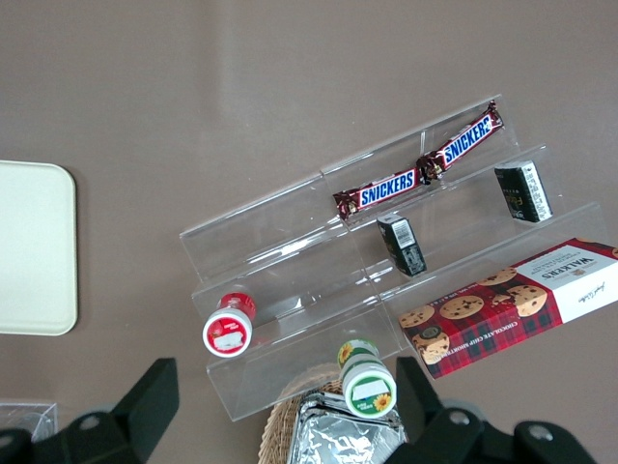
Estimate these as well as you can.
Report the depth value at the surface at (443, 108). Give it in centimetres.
Somewhere near 56.9 centimetres.
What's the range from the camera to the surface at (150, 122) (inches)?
Looks like 21.5 inches.
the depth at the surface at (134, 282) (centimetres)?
It's about 57.4 centimetres away.
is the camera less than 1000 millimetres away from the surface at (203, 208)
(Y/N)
Y
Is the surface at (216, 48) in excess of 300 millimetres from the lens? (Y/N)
Y
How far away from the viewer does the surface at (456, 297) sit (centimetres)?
I'd estimate 43.0 centimetres.
